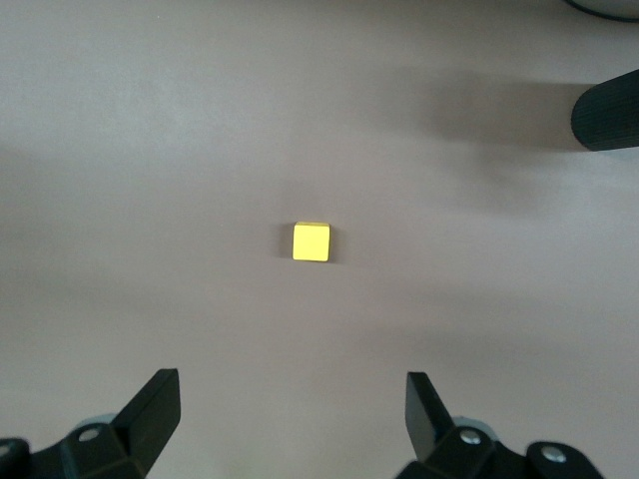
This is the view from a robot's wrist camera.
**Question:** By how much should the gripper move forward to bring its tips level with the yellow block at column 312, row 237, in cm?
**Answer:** 38.7 centimetres

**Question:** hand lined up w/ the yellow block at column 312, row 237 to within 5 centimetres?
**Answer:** yes

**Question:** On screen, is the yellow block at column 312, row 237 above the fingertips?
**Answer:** yes

